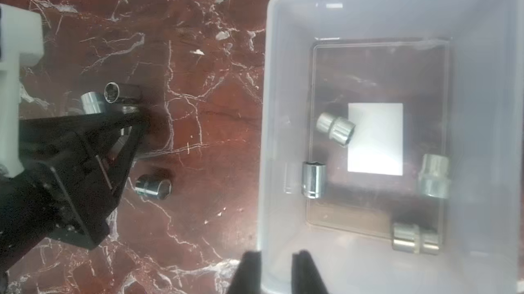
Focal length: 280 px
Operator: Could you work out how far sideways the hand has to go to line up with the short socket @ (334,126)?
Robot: Right by 0.038m
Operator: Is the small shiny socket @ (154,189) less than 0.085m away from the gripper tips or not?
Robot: No
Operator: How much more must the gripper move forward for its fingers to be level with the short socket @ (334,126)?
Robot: 0.094m
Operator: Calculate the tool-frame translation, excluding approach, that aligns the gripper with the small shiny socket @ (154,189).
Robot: Left by 0.106m; down by 0.079m
